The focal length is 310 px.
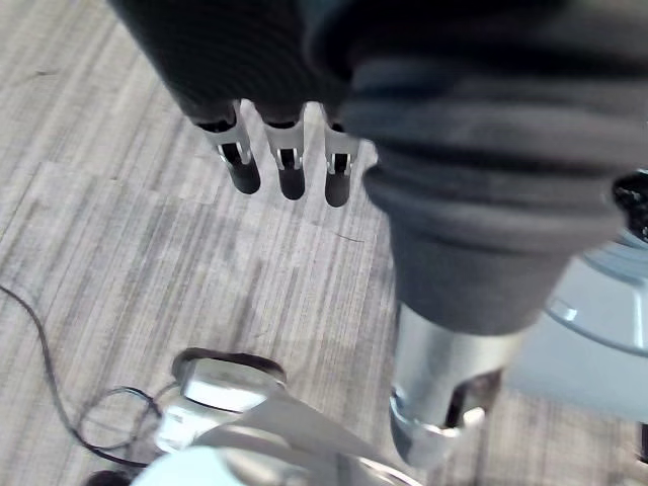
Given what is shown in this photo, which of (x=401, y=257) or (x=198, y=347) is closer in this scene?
(x=401, y=257)

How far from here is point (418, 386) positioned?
89 millimetres

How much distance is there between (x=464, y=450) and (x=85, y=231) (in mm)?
864

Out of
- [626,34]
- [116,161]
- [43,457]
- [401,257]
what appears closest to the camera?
[626,34]

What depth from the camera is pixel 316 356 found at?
0.60m

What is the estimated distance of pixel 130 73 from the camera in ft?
2.23

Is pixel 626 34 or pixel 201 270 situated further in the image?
pixel 201 270

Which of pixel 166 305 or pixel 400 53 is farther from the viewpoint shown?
pixel 166 305

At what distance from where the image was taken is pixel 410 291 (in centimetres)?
6.8

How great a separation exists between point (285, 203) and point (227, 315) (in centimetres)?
26.1

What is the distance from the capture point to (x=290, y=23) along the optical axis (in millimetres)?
47

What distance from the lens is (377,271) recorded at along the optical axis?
664mm

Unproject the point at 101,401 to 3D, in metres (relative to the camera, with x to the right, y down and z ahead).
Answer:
(-0.401, 0.261, 0.535)

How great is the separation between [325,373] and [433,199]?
60.2 cm

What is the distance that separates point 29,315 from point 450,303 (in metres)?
0.75

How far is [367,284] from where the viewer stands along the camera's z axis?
0.66 metres

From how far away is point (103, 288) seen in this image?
57.5 centimetres

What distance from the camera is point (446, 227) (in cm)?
5.2

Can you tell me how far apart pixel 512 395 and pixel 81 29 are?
1.26 meters

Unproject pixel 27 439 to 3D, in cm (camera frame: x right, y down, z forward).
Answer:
(-51.1, 31.6, 50.6)

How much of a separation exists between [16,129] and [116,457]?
2.183ft

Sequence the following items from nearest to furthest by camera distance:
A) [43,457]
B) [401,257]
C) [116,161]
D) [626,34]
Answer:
[626,34], [401,257], [43,457], [116,161]

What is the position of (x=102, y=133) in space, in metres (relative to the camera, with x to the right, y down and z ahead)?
(-0.476, -0.249, 0.639)
